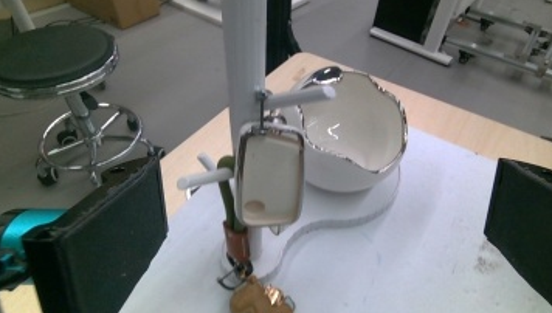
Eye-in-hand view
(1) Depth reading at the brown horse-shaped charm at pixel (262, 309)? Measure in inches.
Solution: 10.8in
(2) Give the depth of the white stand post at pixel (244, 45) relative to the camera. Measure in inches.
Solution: 6.1in
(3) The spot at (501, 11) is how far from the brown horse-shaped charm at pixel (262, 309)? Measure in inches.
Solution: 112.6in
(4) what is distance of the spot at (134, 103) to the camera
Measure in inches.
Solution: 58.7in
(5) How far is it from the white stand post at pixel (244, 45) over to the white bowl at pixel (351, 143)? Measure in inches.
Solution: 9.9in
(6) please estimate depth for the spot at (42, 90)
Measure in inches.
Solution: 33.5in
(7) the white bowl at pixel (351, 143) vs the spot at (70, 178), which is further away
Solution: the spot at (70, 178)
